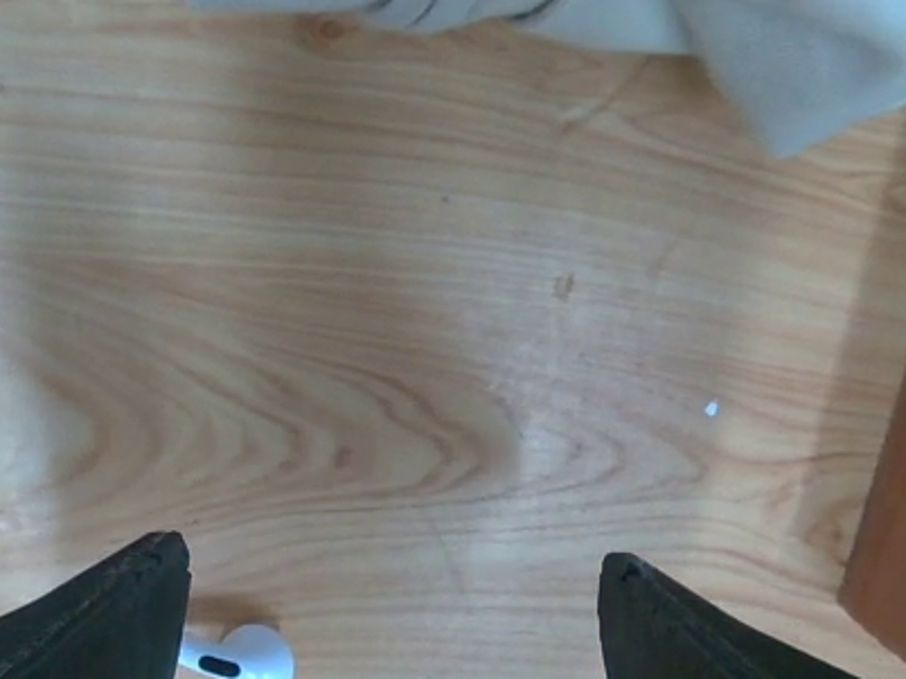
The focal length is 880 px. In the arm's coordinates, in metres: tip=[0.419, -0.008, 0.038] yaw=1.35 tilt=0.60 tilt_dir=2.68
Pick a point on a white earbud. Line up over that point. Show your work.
White earbud: at (253, 662)
Spot straight below the gripper: (368, 509)
Error right in the image ≈ -0.023 m
Error up in the image ≈ -0.028 m
Image right, in the arm's axes = (cos(yaw), sin(yaw)) = (cos(1.35), sin(1.35)) = (0.219, 0.976)
Image up, in the arm's axes = (-sin(yaw), cos(yaw)) = (-0.976, 0.219)
Move = error right × image right + error up × image up = -0.023 × (0.219, 0.976) + (-0.028) × (-0.976, 0.219) = (0.022, -0.029) m
New position = tip + move = (0.419, -0.008) + (0.022, -0.029) = (0.441, -0.037) m
Length of the move = √(0.022² + (-0.029)²) = 0.036 m
Lined up to begin with (within 0.02 m)? 0.036 ≥ 0.02, so no
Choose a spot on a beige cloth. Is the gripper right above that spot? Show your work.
Beige cloth: at (830, 14)
Spot straight below the gripper: (368, 509)
Error right in the image ≈ 0.047 m
Error up in the image ≈ 0.081 m
Image right, in the arm's axes = (cos(yaw), sin(yaw)) = (cos(1.35), sin(1.35)) = (0.219, 0.976)
Image up, in the arm's axes = (-sin(yaw), cos(yaw)) = (-0.976, 0.219)
Move = error right × image right + error up × image up = 0.047 × (0.219, 0.976) + 0.081 × (-0.976, 0.219) = (-0.069, 0.064) m
New position = tip + move = (0.419, -0.008) + (-0.069, 0.064) = (0.350, 0.056) m
Length of the move = √((-0.069)² + 0.064²) = 0.094 m
Lined up (within 0.02 m)? 0.094 ≥ 0.02, so no
